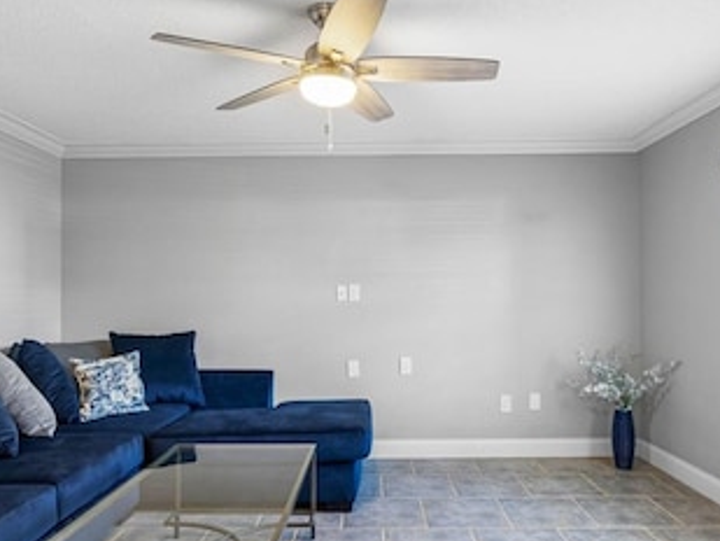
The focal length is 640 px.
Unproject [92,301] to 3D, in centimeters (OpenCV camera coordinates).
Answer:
(-210, 26, 506)

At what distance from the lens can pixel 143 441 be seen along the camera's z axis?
11.8 ft

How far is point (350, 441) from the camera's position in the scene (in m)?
3.62

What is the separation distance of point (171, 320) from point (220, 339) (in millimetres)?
412

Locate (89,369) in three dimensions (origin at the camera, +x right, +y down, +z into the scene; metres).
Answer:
(-1.70, 0.63, 4.04)

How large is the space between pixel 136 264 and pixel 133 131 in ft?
3.43

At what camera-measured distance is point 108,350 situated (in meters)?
4.70

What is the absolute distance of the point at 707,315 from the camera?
3894mm

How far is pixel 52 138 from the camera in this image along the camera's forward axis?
15.8 feet

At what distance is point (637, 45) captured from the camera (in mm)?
3059

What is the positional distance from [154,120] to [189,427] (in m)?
2.04

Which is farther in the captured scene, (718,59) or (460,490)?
(460,490)

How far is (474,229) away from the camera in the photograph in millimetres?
4960

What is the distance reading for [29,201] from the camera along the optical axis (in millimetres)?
4644

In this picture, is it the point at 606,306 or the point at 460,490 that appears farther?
the point at 606,306

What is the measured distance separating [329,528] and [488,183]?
9.35ft

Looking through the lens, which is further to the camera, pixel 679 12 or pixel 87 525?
pixel 679 12

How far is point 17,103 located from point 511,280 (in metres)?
3.57

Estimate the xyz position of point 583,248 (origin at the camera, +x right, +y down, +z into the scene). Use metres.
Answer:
(1.73, -0.16, 4.93)

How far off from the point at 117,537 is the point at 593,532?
7.63 feet

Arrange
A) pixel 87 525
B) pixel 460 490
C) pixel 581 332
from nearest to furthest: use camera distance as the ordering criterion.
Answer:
pixel 87 525, pixel 460 490, pixel 581 332

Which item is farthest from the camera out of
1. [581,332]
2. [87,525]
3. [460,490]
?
[581,332]

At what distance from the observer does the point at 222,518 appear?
104 inches
